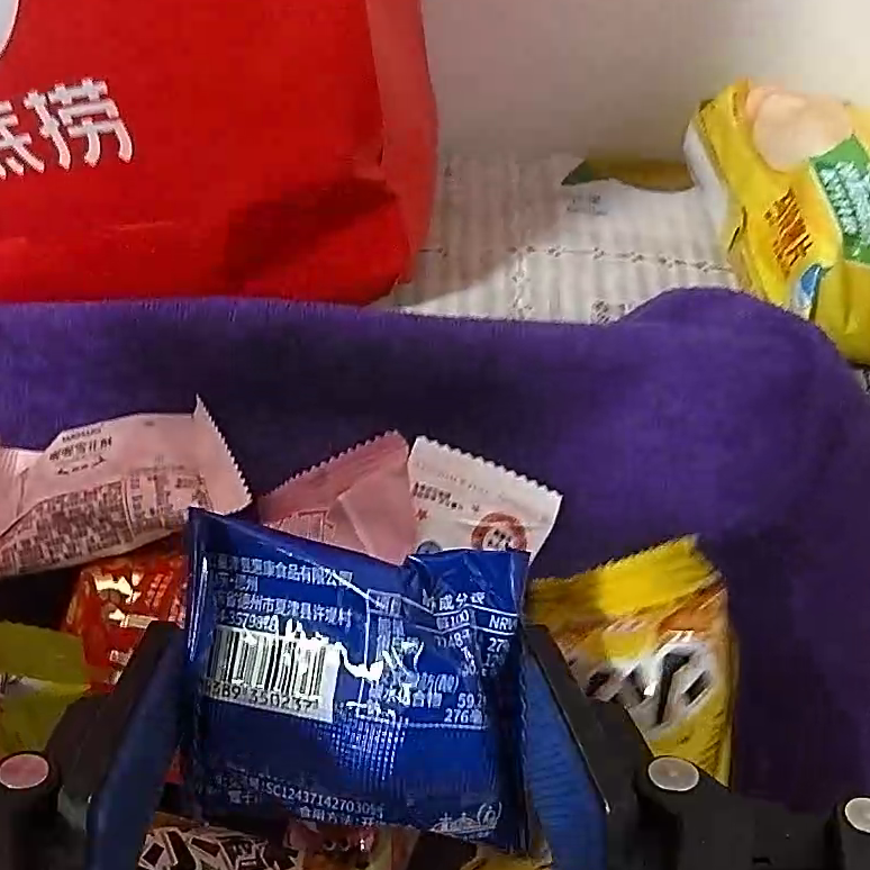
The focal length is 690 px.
Is the blue packet down or up from the yellow chip bag at column 825, row 181 as it appears in the image?
a: down
b: up
-> a: down
Given that the blue packet won't move, must the yellow chip bag at column 825, row 181 go left or right to reach it?
a: right
b: left
-> b: left
Would a 2.9 centimeters gap between the fingers be too small for the blue packet?
a: No
b: Yes
-> b: Yes
Does sliding the blue packet across to the yellow chip bag at column 825, row 181 bring it closer to the camera or take it farther from the camera?
a: farther
b: closer
-> a: farther
